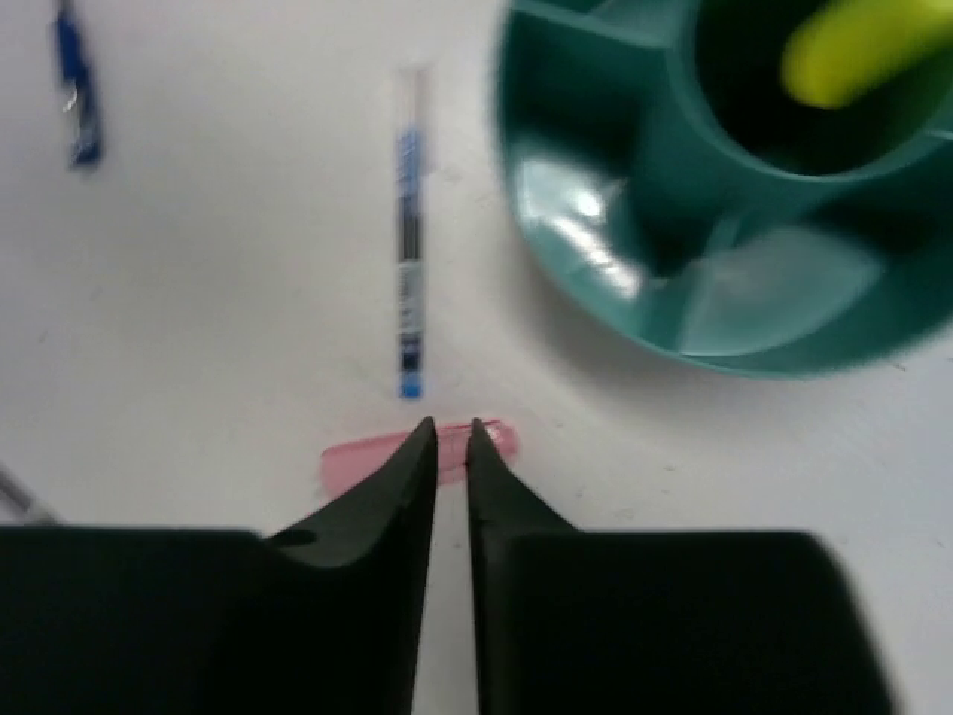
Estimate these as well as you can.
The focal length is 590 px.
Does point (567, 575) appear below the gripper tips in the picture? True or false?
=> true
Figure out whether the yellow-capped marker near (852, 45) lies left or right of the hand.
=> right
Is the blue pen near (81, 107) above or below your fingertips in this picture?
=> above
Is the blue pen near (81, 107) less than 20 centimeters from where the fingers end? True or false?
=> false
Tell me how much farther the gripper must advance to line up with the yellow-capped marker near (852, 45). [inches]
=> 2.2
